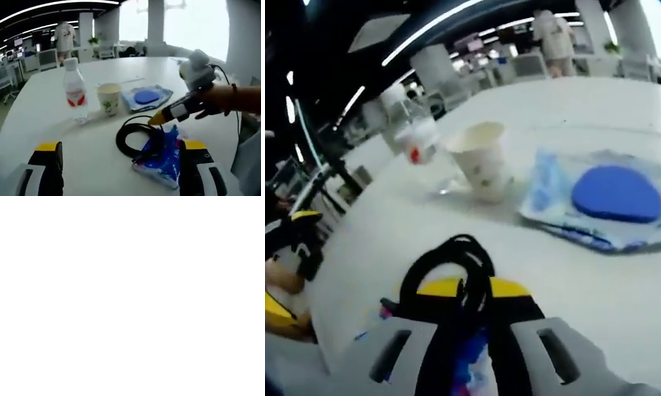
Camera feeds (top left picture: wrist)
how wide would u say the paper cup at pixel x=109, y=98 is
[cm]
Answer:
Around 6.0cm across.
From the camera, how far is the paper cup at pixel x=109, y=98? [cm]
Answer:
About 29.4cm.
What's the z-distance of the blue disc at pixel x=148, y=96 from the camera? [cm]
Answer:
Estimated at 40.8cm.
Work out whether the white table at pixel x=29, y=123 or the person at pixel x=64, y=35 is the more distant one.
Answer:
The person, it's more distant.
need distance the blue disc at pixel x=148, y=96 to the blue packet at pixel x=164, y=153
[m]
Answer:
I get 0.248m.
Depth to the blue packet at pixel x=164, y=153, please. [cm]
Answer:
Roughly 19.1cm from the viewpoint.
